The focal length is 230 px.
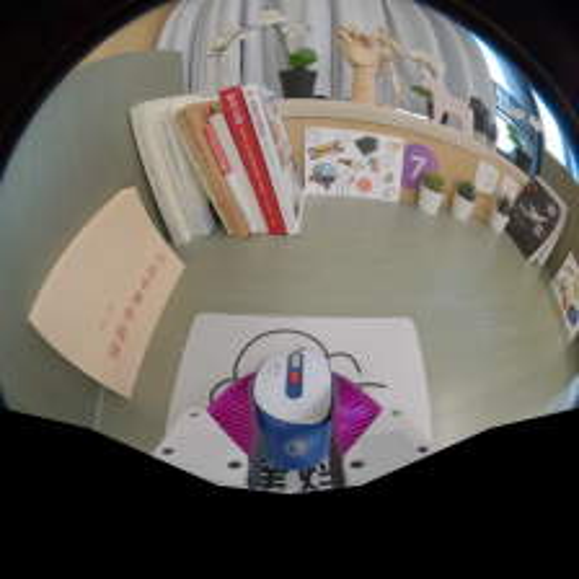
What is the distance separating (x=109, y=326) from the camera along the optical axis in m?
0.177

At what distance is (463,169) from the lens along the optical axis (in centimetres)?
35.2

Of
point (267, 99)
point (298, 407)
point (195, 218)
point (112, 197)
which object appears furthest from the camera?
point (195, 218)

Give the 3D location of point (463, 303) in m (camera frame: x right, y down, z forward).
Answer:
(0.247, 0.021, 0.249)

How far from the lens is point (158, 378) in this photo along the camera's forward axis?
0.201m

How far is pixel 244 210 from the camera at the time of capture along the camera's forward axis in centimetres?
32.0

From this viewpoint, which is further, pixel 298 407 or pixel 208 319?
pixel 208 319

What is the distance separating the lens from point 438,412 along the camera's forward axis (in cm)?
16.4

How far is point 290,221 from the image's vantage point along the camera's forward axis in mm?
333

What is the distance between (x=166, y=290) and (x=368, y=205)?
39.6cm

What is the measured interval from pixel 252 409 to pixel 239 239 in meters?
0.297

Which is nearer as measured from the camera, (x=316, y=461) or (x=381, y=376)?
(x=316, y=461)

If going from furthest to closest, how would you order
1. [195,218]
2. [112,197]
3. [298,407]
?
[195,218] > [112,197] > [298,407]

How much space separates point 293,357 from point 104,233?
22.8 centimetres

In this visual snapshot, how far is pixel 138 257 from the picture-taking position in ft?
0.749

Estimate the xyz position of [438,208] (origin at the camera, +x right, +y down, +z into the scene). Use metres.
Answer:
(0.328, -0.178, 0.397)

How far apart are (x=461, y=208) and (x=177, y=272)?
0.591 meters

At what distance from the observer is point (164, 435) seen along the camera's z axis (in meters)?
0.159

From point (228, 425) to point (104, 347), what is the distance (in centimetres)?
17.9

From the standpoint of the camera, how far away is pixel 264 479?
13.7cm

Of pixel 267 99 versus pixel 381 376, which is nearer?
pixel 381 376

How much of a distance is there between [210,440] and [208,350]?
161 mm

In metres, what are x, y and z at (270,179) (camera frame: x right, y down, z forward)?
(-0.027, -0.149, 0.283)
